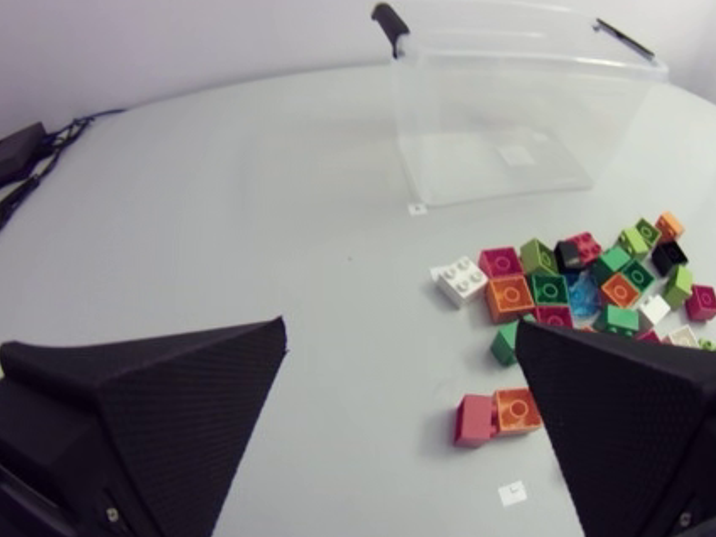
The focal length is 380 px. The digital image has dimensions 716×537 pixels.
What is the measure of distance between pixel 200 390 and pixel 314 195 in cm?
35.4

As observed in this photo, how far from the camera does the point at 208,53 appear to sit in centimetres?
55.8

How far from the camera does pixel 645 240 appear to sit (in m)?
0.32

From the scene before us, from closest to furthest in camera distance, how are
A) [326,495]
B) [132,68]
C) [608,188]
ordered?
1. [326,495]
2. [608,188]
3. [132,68]

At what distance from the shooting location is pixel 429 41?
1.238ft

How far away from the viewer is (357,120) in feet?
1.65

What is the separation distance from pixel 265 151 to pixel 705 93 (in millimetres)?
1235

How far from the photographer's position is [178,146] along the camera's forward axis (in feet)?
1.63

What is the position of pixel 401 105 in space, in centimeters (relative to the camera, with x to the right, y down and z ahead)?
(4.2, -16.6, 36.4)

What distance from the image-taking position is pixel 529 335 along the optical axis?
10.5 cm

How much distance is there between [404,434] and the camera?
0.26 m

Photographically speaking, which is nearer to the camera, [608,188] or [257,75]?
[608,188]

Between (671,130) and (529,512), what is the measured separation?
66.6 centimetres

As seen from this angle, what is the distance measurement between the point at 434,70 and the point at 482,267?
173 mm

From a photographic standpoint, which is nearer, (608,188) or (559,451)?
(559,451)

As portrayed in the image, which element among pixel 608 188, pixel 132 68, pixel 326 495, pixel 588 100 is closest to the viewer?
pixel 326 495

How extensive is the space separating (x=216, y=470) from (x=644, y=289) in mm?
362

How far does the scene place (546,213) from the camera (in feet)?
1.24

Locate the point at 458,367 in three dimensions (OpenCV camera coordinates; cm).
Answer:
(7.7, 7.9, 28.6)

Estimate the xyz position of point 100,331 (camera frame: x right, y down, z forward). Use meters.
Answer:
(-0.258, 0.069, 0.317)

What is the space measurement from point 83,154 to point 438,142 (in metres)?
0.59

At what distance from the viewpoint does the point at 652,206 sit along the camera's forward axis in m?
0.37

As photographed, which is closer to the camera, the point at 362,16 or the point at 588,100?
the point at 588,100
